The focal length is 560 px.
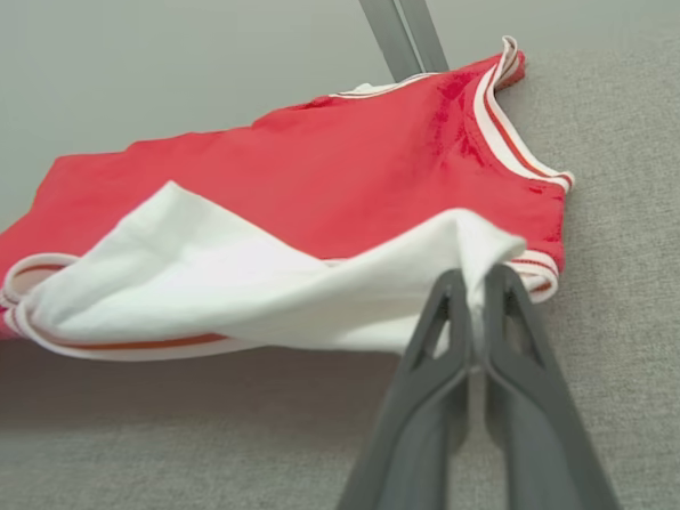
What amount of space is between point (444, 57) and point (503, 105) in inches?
15.90

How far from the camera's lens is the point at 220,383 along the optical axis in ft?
0.805

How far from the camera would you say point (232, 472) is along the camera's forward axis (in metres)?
0.211

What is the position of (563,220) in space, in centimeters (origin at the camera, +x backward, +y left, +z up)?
(-20.4, -8.5, 1.3)

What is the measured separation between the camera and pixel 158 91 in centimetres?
84.0

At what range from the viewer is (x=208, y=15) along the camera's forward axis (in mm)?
742

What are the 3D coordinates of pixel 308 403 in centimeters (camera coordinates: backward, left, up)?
(-21.5, 1.0, -5.4)

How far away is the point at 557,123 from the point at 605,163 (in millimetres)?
52

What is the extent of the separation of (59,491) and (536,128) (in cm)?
26.8

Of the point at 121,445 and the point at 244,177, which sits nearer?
the point at 121,445

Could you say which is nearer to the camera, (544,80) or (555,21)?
(544,80)

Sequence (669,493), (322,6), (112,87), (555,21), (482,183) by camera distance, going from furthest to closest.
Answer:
(112,87) > (322,6) > (555,21) > (482,183) > (669,493)

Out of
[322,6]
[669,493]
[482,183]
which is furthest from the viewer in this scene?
[322,6]

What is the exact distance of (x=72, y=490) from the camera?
0.802 ft

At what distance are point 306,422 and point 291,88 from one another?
640 mm

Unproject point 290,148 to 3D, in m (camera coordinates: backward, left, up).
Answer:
(-0.368, 0.029, 0.067)

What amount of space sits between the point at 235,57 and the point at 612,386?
0.713 meters

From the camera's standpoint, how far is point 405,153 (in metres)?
0.288

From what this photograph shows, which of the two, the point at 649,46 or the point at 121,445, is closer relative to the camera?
the point at 121,445

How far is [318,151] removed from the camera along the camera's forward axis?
0.344 m

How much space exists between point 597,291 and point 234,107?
0.712m

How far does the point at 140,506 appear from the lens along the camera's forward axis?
0.221m

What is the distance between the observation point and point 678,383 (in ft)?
0.495
